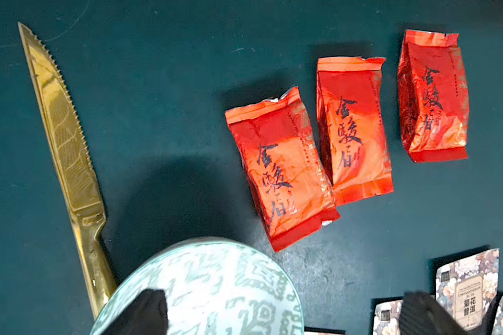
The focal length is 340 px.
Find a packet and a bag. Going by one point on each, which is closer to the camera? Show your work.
Packet: pixel (272, 131), depth ≈ 22.6 cm
Bag: pixel (432, 83), depth ≈ 26.8 cm
Compare the depths: 22.6 < 26.8
Answer: packet
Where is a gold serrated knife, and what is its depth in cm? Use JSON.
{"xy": [61, 123], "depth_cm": 20.3}
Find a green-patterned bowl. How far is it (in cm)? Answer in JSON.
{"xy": [235, 313], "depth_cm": 23.3}
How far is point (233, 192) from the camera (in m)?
0.242
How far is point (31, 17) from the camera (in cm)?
19.6
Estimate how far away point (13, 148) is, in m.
0.196
